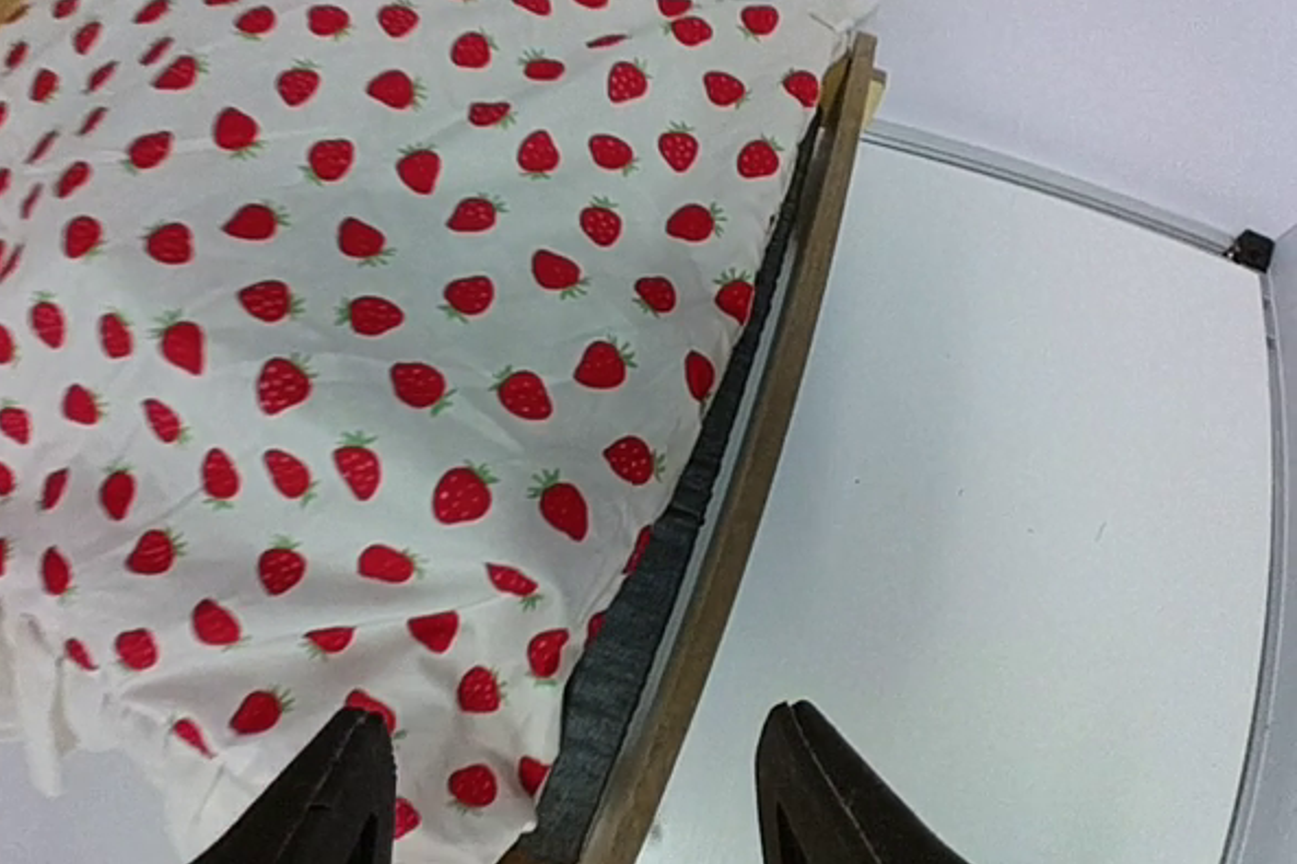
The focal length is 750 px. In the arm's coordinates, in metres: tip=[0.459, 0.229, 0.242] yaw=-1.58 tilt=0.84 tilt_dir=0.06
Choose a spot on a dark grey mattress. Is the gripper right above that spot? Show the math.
Dark grey mattress: pixel (604, 690)
Spot straight below the gripper: (614, 688)
Offset right in the picture: about -0.004 m
Offset up in the picture: about -0.001 m
Picture right, in the arm's axes = (cos(yaw), sin(yaw)) = (cos(-1.58), sin(-1.58)) = (-0.009, -1.000)
Picture up, in the arm's axes = (-sin(yaw), cos(yaw)) = (1.000, -0.009)
Move = offset right * picture right + offset up * picture up = -0.004 * (-0.009, -1.000) + (-0.001) * (1.000, -0.009) = (-0.001, 0.004) m
New position = tip + move = (0.459, 0.229) + (-0.001, 0.004) = (0.458, 0.233) m
Distance to move = sqrt((-0.001)^2 + 0.004^2) = 0.004 m
Lined up (within 0.02 m)? 0.004 < 0.02, so yes
